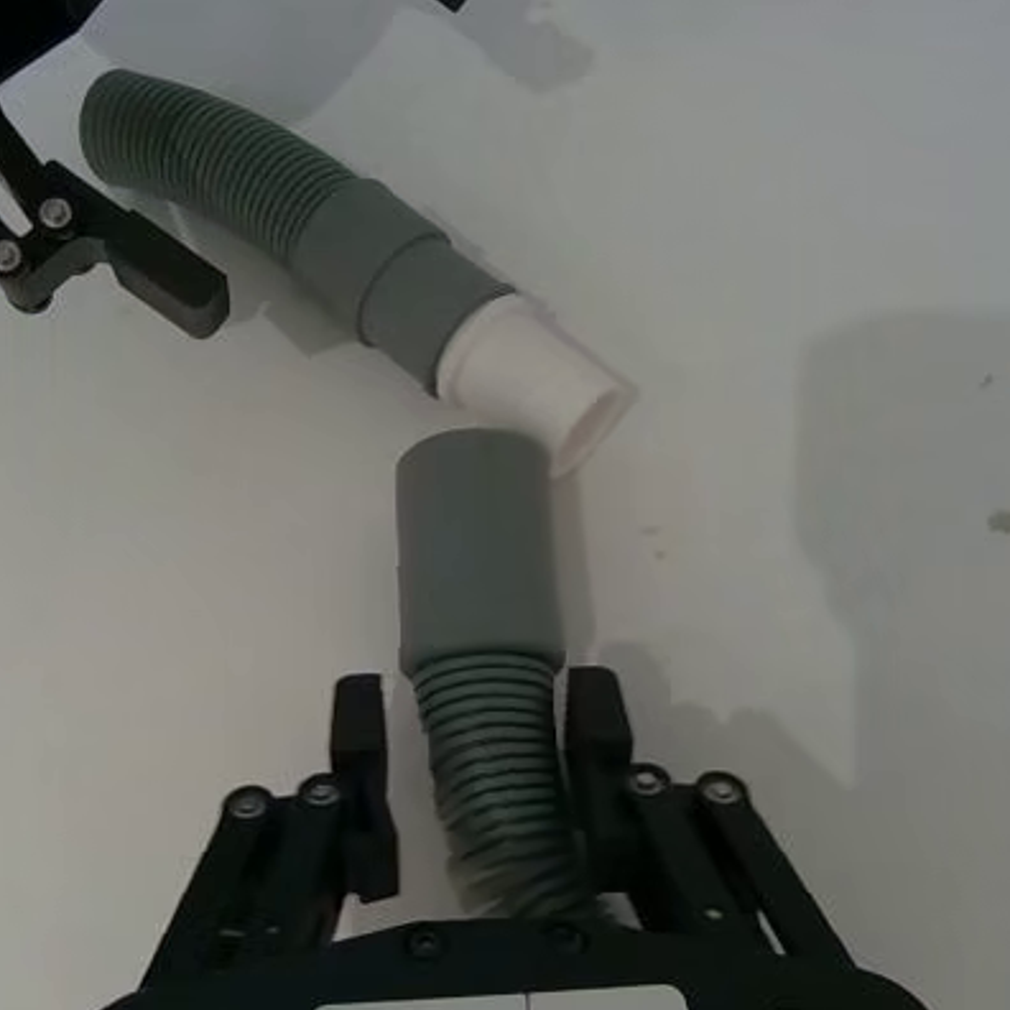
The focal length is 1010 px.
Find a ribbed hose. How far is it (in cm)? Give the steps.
Position in the image: (174, 141)
Edge pixels: (187, 208), (234, 108)
Apparent size = sqrt((234 - 187)**2 + (208 - 108)**2) = 110 px
True size ~ 1.9 cm
Distance from the camera = focal length * true size / apparent size = 1010 * 1.9 / 110 = 17.4 cm
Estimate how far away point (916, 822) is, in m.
0.142
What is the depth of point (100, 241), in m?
0.145
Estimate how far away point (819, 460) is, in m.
0.161
